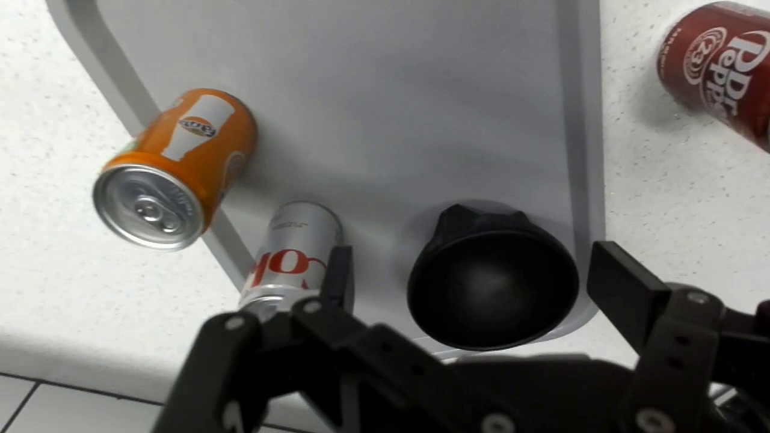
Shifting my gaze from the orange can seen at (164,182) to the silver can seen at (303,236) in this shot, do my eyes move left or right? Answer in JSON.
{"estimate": "right"}

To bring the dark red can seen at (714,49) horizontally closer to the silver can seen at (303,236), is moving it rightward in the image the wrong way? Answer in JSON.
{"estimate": "yes"}

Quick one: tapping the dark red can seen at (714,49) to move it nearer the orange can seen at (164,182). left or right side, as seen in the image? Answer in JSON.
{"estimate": "right"}

